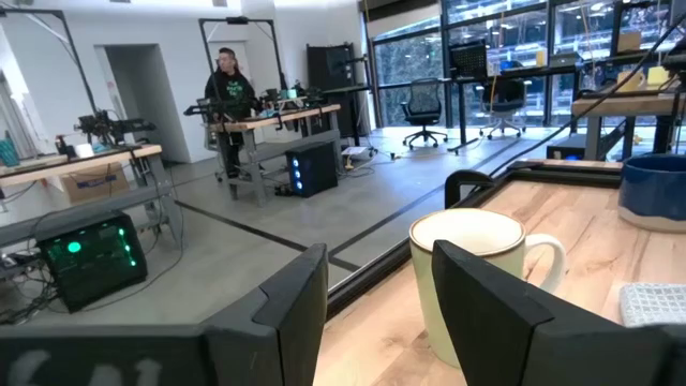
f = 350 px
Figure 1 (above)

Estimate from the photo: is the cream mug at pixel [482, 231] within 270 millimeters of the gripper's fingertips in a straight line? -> Yes
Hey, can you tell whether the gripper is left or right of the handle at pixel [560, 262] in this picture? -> Left
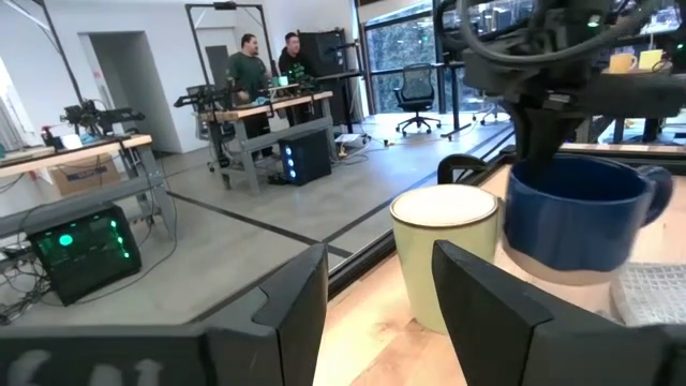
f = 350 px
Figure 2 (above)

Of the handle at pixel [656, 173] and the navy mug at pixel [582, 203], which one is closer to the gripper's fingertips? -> The navy mug
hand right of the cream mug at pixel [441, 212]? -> No
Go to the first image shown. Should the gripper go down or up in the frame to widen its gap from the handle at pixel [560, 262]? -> Up
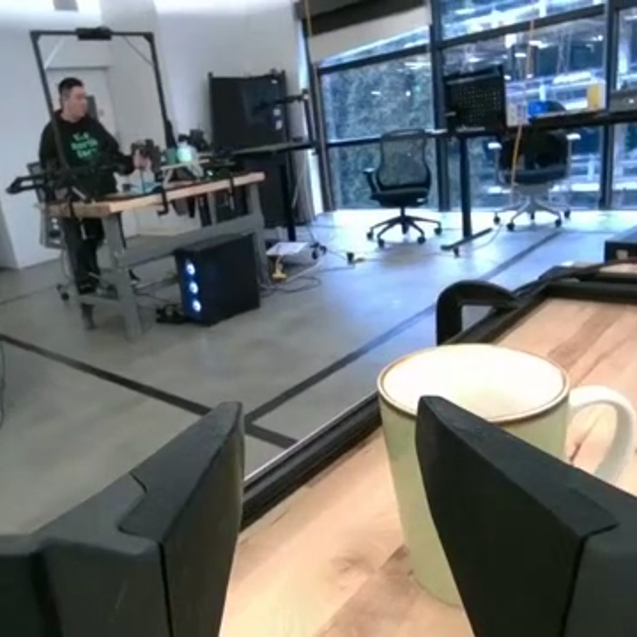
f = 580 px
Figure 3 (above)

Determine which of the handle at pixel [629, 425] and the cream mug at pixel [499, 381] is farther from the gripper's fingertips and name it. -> The handle
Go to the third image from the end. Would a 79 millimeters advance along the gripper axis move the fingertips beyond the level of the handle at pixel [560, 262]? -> No
